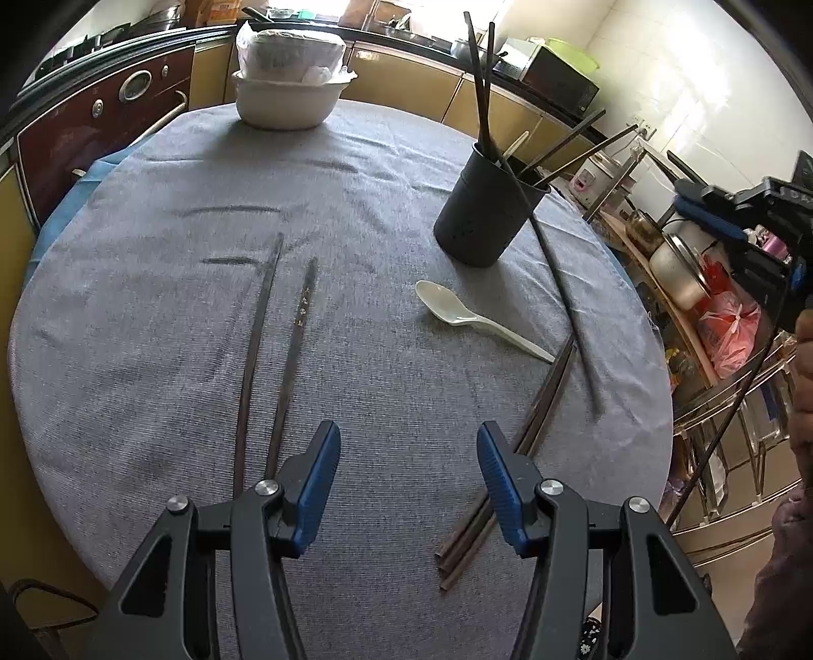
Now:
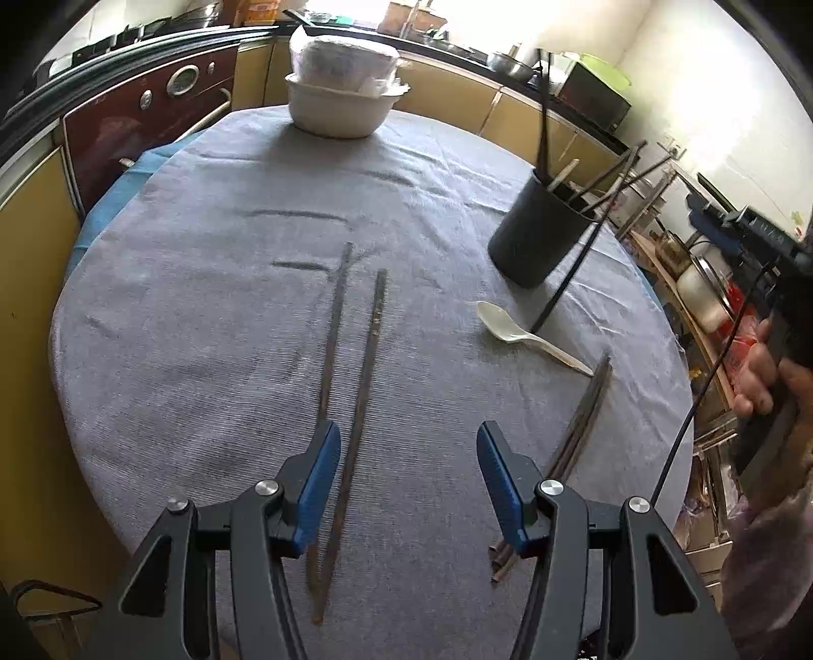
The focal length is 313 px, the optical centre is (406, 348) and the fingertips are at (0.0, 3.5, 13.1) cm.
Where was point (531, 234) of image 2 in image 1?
[479, 211]
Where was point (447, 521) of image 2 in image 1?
[382, 524]
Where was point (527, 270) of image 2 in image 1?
[477, 249]
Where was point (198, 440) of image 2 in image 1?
[130, 444]
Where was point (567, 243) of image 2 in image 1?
[520, 219]
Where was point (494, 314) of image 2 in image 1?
[438, 296]
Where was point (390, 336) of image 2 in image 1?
[317, 327]
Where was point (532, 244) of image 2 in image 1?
[480, 221]
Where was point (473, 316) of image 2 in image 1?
[412, 299]
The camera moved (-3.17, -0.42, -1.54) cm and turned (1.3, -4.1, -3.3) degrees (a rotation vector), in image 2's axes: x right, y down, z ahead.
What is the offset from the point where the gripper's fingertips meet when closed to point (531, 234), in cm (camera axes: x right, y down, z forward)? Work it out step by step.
Same point in image 1: (479, 211)
Lens distortion: too large to triangulate
Depth by eye ≈ 25.8 cm
Right of the camera ≈ 11.6 cm
Down from the camera ≈ -10.5 cm
From the fingertips = (right, down, depth) - fingertips = (11.6, -10.5, 25.8) - (0.0, 3.5, 13.1) = (11.6, -14.0, 12.7) cm
Between the fingers? no
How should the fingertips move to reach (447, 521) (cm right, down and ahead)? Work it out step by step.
Same point in image 1: (382, 524)
Lens distortion: too large to triangulate
Depth by eye ≈ 16.1 cm
Right of the camera ≈ 2.4 cm
Down from the camera ≈ 10.1 cm
From the fingertips = (right, down, depth) - fingertips = (2.4, 10.1, 16.1) - (0.0, 3.5, 13.1) = (2.4, 6.6, 3.0) cm
Between the fingers? no
